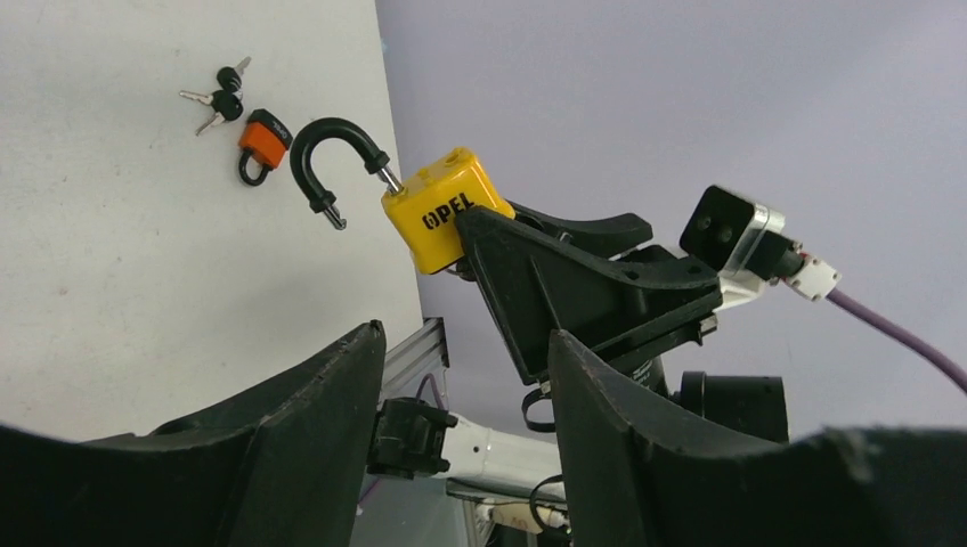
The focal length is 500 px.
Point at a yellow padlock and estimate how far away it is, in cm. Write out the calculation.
Pixel: (448, 188)
Endpoints: (403, 239), (489, 180)
Size in the image = √((489 − 403)² + (239 − 180)²) = 104 px
Real size ≈ 4.2 cm
Distance from the camera = focal length × real size / size in the image = 500 × 4.2 / 104 = 20.2 cm
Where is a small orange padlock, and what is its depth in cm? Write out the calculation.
Pixel: (267, 137)
Endpoints: (242, 178), (277, 118)
Size in the image = √((277 − 242)² + (178 − 118)²) = 69 px
Real size ≈ 6.9 cm
Distance from the camera = focal length × real size / size in the image = 500 × 6.9 / 69 = 50.0 cm
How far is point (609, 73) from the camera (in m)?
0.67
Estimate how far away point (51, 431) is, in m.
0.33
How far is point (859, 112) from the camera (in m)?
0.59
